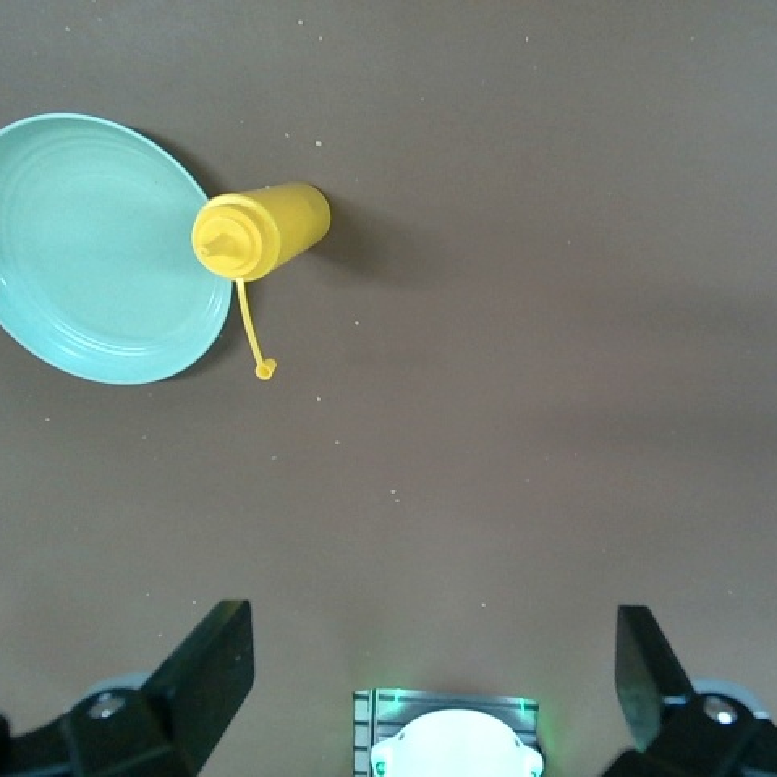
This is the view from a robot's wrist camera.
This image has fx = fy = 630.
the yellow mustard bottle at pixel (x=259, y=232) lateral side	left
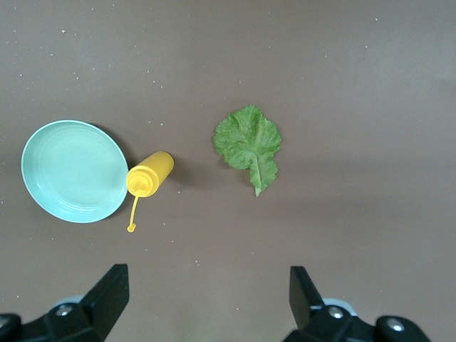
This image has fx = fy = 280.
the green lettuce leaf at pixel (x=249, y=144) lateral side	right
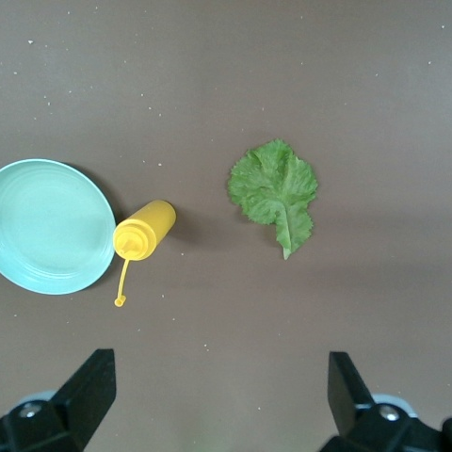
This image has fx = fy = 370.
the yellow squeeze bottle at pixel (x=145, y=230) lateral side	left
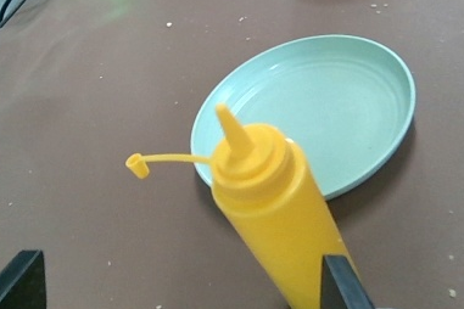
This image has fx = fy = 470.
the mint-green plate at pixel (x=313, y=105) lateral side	right
